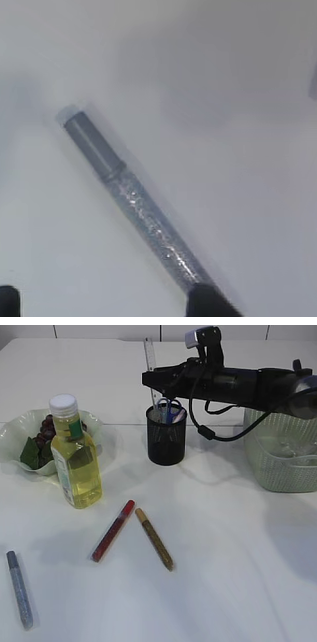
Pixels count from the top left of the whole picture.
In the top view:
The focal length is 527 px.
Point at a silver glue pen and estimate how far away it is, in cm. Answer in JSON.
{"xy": [132, 207], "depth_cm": 24.1}
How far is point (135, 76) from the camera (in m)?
0.243
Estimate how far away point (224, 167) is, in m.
0.254
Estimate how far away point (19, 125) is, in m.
0.239
